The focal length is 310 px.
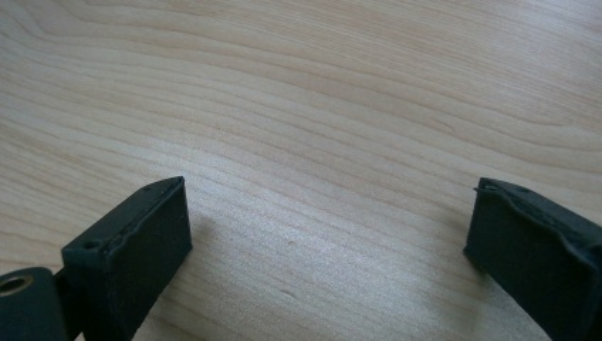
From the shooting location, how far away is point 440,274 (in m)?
0.09

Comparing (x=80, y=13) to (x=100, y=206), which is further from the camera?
(x=80, y=13)

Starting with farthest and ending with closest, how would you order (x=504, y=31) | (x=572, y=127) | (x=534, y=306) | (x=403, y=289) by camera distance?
(x=504, y=31)
(x=572, y=127)
(x=403, y=289)
(x=534, y=306)

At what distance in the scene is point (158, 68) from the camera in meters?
0.13

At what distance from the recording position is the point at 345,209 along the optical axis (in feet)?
0.34

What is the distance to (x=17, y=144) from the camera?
0.381ft

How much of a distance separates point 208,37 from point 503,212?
134 millimetres

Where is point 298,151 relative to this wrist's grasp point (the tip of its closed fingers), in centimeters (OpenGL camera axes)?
(-0.9, 1.6, -0.2)

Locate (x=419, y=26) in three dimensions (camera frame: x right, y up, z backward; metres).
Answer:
(0.057, 0.068, -0.144)

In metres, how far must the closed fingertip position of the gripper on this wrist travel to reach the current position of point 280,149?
0.02

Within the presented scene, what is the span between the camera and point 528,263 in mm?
68

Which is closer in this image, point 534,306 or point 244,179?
point 534,306

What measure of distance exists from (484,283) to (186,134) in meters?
0.11

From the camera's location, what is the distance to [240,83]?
12.9 centimetres

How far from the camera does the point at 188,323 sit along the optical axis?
3.46 inches

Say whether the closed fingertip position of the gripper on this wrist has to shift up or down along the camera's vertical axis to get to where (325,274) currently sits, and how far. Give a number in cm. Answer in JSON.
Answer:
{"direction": "down", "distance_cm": 2.3}

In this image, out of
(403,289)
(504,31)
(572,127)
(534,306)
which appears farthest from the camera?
(504,31)

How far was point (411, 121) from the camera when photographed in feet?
0.39

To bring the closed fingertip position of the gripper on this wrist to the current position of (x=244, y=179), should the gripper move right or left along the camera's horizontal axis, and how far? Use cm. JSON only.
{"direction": "left", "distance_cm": 2.8}

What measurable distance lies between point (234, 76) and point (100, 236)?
90 millimetres

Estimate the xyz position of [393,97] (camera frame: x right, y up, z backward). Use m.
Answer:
(0.038, 0.030, -0.125)

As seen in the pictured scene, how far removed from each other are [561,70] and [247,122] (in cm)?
13.5

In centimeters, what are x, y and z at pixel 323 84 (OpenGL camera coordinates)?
(1.0, 3.6, -12.9)

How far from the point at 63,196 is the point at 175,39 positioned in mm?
82

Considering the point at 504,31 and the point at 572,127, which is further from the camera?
the point at 504,31

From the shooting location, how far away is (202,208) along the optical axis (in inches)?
4.10

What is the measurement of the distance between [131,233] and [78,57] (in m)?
0.12
